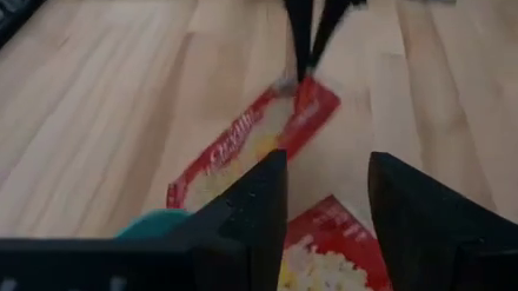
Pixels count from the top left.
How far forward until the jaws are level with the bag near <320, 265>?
Roughly 60 millimeters ahead of the tips.
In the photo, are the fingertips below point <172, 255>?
Nope.
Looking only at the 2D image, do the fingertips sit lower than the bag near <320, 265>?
Nope.
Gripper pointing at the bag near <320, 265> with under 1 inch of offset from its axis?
nope
